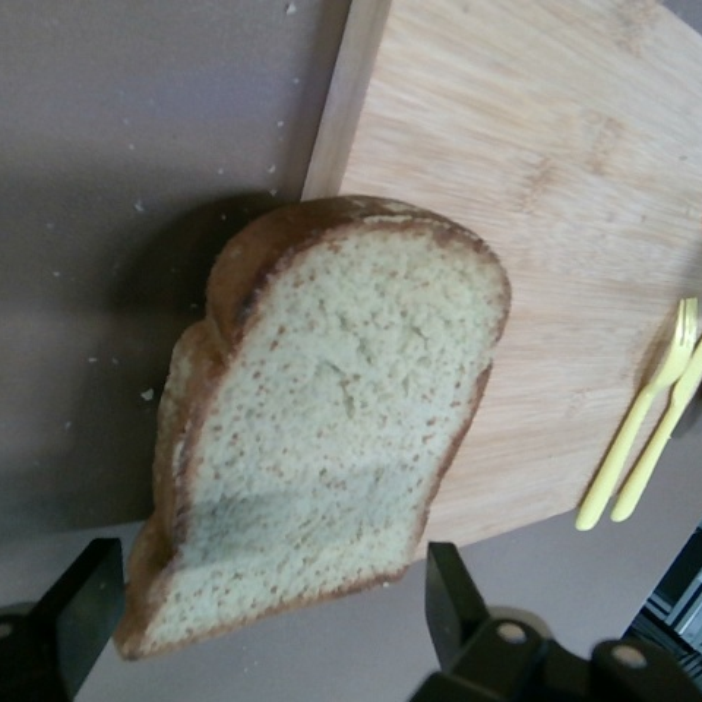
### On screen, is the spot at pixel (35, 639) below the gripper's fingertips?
Yes.

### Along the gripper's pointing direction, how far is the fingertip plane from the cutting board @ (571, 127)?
37 mm.

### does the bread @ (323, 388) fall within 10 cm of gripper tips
Yes.

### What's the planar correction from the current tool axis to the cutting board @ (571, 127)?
96 mm to the right, 131 mm up.

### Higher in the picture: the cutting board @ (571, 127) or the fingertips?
The cutting board @ (571, 127).

